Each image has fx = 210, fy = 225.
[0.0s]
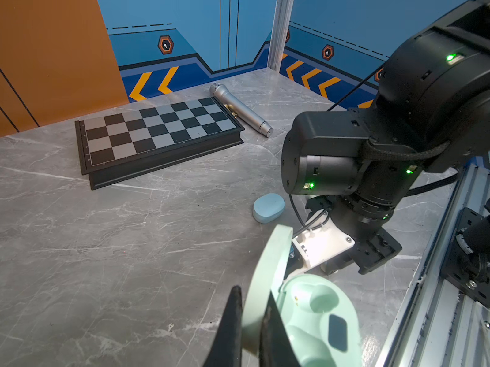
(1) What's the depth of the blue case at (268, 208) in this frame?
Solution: The blue case at (268, 208) sits about 354 mm away.
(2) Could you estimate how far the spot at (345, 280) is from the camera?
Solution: It's roughly 315 mm from the lens.
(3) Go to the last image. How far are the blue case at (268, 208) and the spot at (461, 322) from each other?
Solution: About 318 mm apart.
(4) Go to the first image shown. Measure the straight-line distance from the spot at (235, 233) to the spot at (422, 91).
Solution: I'd say 287 mm.
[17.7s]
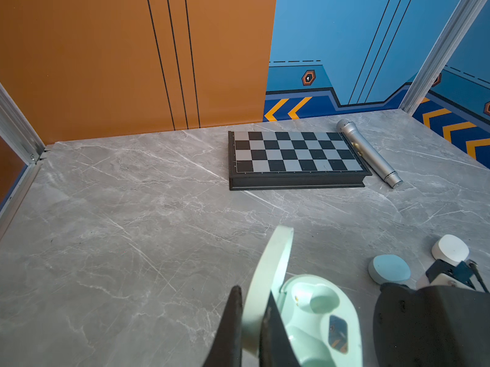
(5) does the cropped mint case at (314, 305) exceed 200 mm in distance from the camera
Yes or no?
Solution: no
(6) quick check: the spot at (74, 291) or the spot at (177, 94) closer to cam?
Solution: The spot at (74, 291) is nearer.
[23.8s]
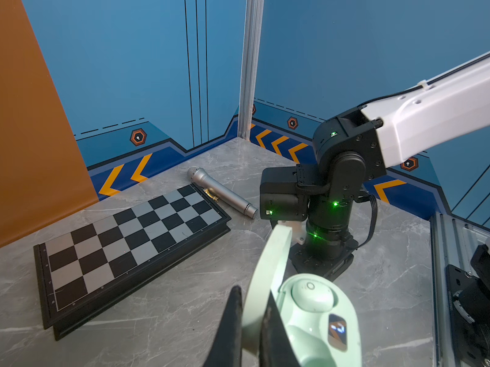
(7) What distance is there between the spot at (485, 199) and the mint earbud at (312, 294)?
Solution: 741 mm or so.
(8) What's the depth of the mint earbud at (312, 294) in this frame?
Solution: Its depth is about 107 mm.
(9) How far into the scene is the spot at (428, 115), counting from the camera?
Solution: Its depth is about 188 mm.
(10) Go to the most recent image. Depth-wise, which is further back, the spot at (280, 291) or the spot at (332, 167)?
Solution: Farther: the spot at (332, 167)
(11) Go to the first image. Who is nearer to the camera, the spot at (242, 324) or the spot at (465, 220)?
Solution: The spot at (242, 324), by the look of it.
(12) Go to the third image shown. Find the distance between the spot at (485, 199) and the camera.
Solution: Looks like 531 mm.
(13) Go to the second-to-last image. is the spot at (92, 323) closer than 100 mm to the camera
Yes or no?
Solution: no
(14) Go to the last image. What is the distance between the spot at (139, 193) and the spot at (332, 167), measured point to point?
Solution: Estimated: 508 mm.
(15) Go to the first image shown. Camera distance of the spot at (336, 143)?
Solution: Estimated at 160 mm.
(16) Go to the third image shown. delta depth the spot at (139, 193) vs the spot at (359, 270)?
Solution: 124 mm more distance.
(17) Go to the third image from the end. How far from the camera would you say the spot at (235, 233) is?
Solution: The camera is 349 mm from the spot at (235, 233).
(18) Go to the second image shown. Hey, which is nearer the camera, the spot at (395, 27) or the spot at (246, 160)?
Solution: The spot at (246, 160) is the nearer one.
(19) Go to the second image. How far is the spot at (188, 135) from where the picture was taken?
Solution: Roughly 571 mm.
